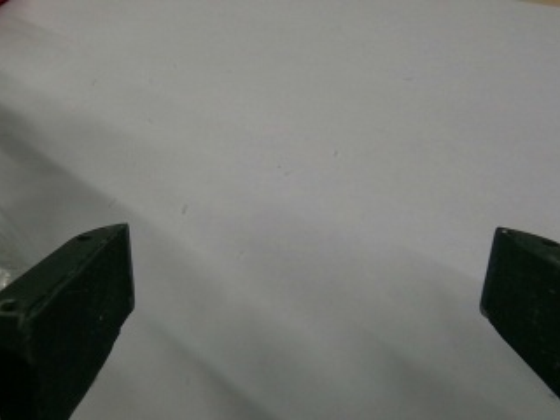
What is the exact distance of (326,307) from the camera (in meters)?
0.129

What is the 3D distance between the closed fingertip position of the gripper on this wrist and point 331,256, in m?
0.035

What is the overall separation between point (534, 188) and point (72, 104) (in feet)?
0.803

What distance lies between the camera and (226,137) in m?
0.195

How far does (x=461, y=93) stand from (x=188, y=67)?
166 millimetres

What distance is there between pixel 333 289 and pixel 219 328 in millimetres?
41

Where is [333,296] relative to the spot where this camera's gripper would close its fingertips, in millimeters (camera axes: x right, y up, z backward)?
(13, -23, -19)

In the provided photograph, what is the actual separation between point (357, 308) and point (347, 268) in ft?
0.053

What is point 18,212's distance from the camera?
164mm

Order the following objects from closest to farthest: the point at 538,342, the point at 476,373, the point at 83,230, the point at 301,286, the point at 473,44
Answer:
1. the point at 538,342
2. the point at 476,373
3. the point at 301,286
4. the point at 83,230
5. the point at 473,44

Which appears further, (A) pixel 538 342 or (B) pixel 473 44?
(B) pixel 473 44

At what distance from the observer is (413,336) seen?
121mm

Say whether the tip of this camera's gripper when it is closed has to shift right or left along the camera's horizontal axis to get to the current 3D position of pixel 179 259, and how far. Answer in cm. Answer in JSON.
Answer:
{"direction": "left", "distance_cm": 4.4}

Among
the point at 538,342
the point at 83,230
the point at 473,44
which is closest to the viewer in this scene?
the point at 538,342

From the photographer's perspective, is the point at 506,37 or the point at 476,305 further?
the point at 506,37

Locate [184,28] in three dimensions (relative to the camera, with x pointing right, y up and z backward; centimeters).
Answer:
(-7.3, 13.9, -28.7)

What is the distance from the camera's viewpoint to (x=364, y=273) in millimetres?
138

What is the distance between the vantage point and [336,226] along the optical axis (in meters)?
0.153

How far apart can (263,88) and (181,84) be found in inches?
2.02

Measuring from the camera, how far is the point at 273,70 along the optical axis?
0.239m

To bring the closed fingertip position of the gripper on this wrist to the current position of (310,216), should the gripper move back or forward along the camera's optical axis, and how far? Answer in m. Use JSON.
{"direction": "forward", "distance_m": 0.044}

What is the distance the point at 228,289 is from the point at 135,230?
0.050 meters

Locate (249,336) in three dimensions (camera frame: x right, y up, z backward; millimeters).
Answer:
(-10, -41, -123)

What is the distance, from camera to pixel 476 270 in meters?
0.137

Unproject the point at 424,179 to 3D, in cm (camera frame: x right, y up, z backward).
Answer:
(6.3, 1.3, -16.9)

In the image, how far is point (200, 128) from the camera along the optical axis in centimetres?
20.0
